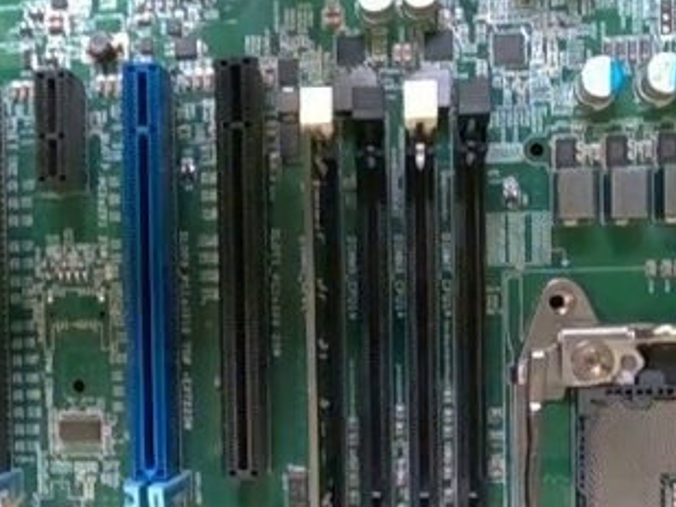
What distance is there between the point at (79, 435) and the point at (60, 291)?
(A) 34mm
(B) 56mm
A
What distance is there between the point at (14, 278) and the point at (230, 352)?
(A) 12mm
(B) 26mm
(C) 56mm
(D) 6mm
C
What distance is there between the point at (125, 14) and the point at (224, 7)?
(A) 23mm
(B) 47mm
A
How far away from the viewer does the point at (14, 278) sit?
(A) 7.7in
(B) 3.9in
A
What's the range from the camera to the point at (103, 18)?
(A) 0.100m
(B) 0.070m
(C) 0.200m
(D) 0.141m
C
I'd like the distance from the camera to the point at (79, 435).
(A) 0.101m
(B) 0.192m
B
